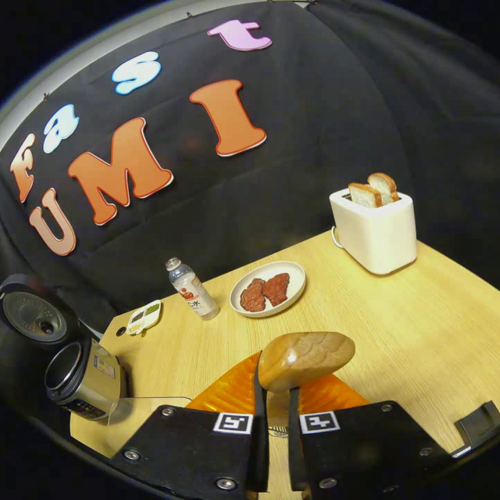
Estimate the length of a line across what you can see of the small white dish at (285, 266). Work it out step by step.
True size ≈ 21.0 cm
Edges: (232, 307), (304, 272)
Size in the image = √((304 - 232)² + (307 - 272)²) = 80 px
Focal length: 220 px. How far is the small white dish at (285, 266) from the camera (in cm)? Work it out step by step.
Distance = focal length × true size / size in the image = 220 × 21.0 / 80 = 57.8 cm
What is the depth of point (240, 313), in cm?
50.6
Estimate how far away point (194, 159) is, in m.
0.603
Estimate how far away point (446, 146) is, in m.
0.461
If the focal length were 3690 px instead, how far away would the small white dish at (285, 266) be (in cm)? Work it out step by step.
Distance = focal length × true size / size in the image = 3690 × 21.0 / 80 = 968.6 cm
